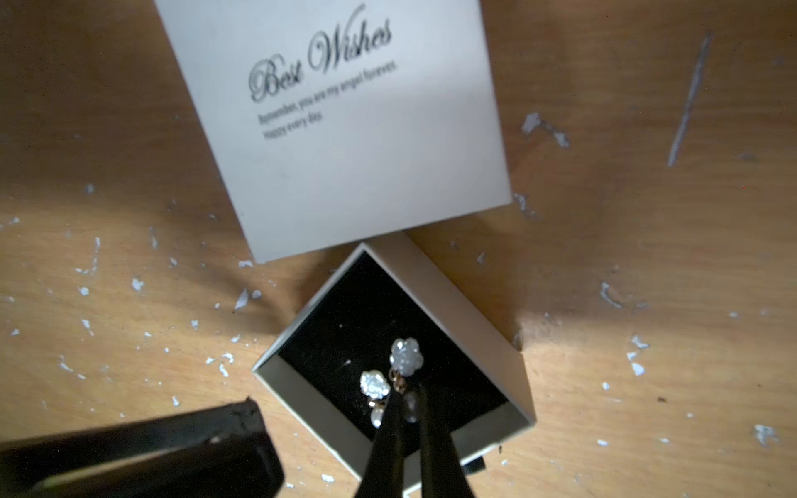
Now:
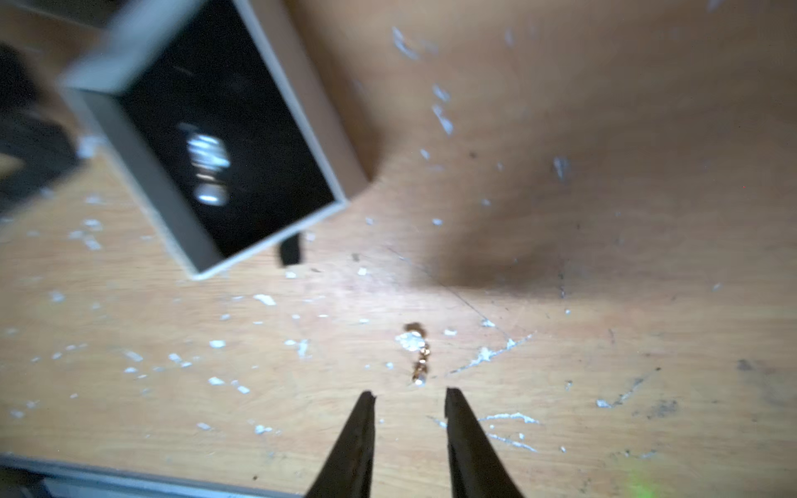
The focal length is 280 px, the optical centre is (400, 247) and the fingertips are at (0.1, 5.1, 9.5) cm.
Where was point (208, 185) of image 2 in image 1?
[379, 411]
